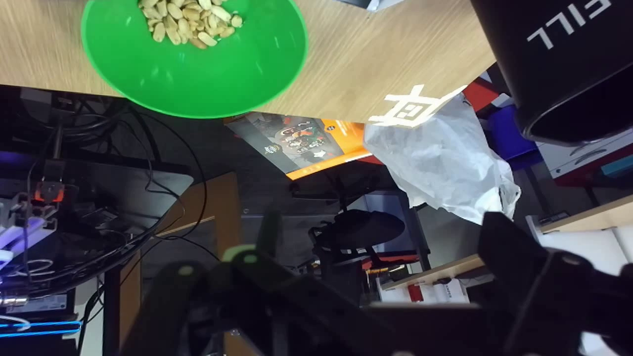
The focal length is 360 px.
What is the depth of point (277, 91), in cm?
33.1
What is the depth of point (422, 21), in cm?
37.2
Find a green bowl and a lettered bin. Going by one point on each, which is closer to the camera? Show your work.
Green bowl: pixel (193, 69), depth ~ 32.4 cm
Lettered bin: pixel (564, 29), depth ~ 23.9 cm
Comparison: 23.9 < 32.4
Closer to the camera: lettered bin
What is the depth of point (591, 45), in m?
0.23
